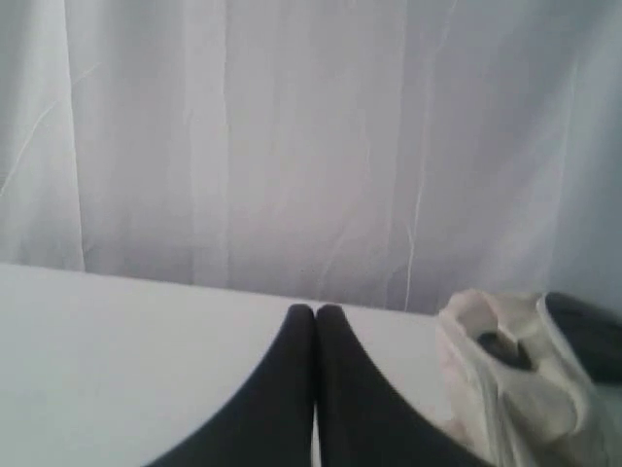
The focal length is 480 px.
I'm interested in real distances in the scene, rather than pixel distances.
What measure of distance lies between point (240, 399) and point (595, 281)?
2.646 ft

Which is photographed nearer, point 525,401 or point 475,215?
point 525,401

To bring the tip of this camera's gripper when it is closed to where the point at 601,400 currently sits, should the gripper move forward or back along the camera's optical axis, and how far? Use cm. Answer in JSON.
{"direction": "forward", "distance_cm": 18.5}

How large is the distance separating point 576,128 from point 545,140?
0.141ft

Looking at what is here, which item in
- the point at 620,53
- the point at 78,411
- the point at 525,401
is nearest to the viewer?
the point at 525,401

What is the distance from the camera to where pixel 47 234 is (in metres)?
0.854

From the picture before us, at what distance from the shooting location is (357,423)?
0.228 feet

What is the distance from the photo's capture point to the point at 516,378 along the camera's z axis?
29.4cm

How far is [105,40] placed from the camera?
75.5cm

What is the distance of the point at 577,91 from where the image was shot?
0.676 metres

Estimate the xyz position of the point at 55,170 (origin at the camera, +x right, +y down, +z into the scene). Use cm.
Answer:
(-43.2, -7.1, 82.2)

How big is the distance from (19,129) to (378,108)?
0.600 m

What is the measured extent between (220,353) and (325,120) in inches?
14.53

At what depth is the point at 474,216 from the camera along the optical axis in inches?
29.15

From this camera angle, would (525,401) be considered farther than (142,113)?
No

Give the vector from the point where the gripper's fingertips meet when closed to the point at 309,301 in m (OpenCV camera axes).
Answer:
(-0.002, 0.116, 0.679)

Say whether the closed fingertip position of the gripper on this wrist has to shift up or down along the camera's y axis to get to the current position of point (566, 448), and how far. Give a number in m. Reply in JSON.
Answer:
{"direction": "down", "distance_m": 0.097}

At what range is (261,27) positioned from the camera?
0.710m

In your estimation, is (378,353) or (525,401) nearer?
(525,401)

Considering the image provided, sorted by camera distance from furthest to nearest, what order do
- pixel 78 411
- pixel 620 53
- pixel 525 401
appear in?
1. pixel 620 53
2. pixel 78 411
3. pixel 525 401

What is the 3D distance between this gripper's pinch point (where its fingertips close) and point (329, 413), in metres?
0.046

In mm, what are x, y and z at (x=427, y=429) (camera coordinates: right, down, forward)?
(17, 31, 69)

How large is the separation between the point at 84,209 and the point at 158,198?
5.48 inches

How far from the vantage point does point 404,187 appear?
74.2 centimetres

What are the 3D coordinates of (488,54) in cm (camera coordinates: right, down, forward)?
(25.2, -22.2, 68.0)

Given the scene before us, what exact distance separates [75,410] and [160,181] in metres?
0.401

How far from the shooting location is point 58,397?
0.501 meters
